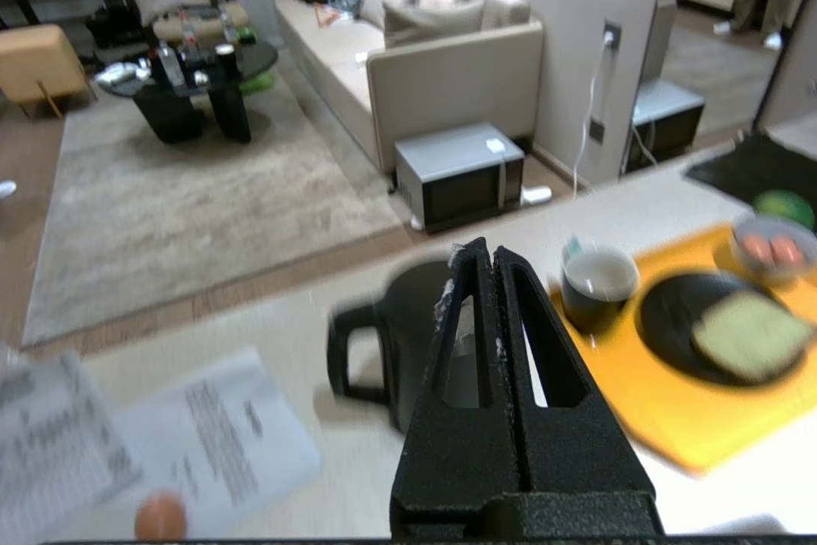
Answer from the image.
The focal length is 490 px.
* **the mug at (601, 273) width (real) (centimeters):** 8.8
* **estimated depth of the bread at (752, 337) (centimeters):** 60.3
